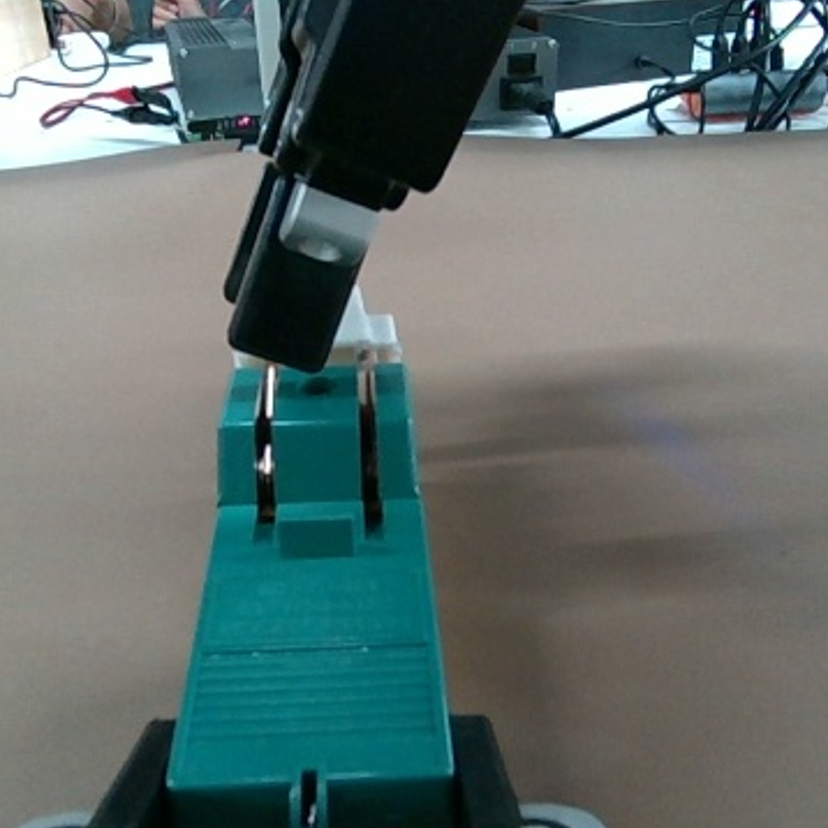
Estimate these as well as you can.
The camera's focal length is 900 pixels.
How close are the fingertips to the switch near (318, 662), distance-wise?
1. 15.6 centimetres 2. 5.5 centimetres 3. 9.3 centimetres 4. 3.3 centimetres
4
